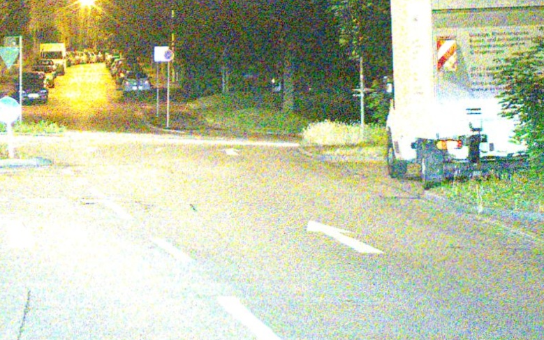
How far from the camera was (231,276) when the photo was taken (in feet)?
60.9

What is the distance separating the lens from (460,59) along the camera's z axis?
3165cm

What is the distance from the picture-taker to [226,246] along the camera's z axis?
71.6 feet

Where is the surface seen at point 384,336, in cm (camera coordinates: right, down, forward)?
(68, 100, 1460)

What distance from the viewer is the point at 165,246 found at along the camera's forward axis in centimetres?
2161

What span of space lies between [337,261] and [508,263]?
1.50 meters

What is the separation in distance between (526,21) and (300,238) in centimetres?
951

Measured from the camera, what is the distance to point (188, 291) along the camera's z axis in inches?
684

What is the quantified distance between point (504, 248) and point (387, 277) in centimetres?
389

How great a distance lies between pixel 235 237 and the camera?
2338 cm

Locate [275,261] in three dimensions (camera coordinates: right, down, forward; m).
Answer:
(0.03, 0.76, 20.22)

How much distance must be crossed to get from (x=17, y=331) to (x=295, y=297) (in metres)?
3.10

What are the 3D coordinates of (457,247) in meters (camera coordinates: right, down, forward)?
(1.73, 0.72, 22.62)

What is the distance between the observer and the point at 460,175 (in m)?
33.3

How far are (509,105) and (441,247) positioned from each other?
9420mm

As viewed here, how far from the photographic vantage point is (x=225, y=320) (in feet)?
50.4

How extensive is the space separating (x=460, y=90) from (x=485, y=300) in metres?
14.7

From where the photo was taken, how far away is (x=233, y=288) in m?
17.6
